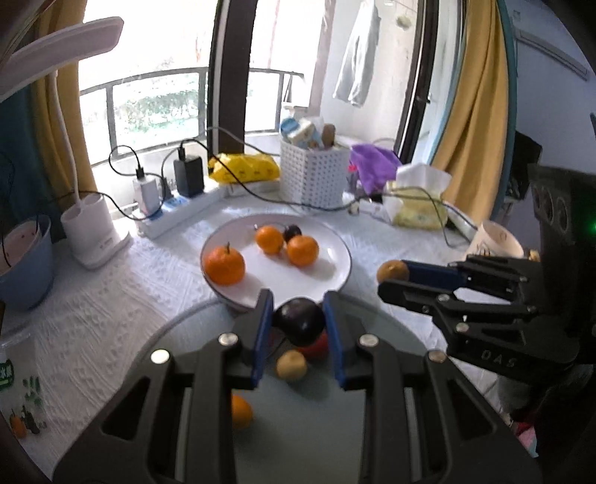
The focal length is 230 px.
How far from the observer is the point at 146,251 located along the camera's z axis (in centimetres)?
28.3

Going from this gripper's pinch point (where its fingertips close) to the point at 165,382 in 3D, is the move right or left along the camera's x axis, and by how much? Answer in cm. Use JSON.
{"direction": "left", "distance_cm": 4.1}

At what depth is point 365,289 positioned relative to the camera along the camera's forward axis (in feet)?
0.892

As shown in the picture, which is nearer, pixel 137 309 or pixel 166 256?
pixel 137 309

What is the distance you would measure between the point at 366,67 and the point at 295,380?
1524 mm

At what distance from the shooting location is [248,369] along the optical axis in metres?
0.069

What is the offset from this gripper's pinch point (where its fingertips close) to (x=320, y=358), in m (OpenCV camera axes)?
(0.023, 0.076, 0.063)

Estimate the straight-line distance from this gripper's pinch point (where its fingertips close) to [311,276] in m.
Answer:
0.141

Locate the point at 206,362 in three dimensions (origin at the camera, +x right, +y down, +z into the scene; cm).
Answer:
(-3.0, 4.1, 6.4)

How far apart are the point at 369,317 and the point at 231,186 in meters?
0.334

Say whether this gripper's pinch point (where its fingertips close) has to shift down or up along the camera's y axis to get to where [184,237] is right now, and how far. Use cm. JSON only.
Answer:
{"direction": "up", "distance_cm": 3.9}

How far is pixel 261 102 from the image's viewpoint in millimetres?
1880

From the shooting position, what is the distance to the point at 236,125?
1.423ft

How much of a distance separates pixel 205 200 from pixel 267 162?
0.460ft

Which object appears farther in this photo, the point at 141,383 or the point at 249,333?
the point at 249,333

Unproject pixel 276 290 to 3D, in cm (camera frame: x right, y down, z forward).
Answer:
(-2.1, 5.6, 24.8)

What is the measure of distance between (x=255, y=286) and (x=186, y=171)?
229 millimetres

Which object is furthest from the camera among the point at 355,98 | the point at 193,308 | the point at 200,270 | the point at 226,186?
the point at 355,98

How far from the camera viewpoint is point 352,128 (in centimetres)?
216.3

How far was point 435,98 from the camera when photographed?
1172 millimetres

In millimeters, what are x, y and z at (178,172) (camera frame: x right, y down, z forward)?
(-202, -117, 342)

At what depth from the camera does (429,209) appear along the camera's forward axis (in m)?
0.381

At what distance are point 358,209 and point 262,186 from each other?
0.194 m

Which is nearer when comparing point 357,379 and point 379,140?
point 357,379

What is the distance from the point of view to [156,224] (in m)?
0.305

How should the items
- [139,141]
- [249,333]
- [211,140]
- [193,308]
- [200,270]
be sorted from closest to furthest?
1. [249,333]
2. [193,308]
3. [200,270]
4. [211,140]
5. [139,141]

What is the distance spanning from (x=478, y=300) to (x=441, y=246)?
0.413 ft
